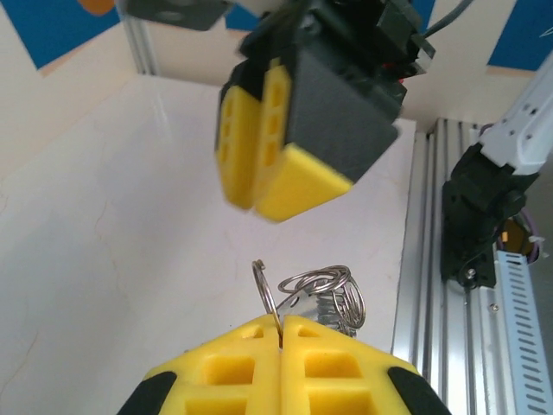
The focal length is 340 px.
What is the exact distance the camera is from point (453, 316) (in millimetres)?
439

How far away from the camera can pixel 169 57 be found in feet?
2.825

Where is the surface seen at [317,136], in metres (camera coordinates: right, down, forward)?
(0.015, -0.026, 0.126)

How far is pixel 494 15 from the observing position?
58.1 cm

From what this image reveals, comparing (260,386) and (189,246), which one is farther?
(189,246)

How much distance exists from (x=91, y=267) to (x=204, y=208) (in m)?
0.187

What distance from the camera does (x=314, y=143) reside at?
126 mm

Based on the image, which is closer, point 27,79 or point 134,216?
point 134,216

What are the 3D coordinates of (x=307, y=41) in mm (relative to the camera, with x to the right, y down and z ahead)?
(11, -61, 125)

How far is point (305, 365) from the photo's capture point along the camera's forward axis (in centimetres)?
6.9

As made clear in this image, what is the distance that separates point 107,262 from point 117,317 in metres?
0.094

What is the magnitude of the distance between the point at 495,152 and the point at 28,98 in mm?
769

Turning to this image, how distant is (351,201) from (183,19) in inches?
18.14

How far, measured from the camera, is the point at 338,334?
7.9 centimetres

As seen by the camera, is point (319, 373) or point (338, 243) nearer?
point (319, 373)

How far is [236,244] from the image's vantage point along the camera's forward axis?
51.5cm

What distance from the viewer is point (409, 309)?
0.447 meters
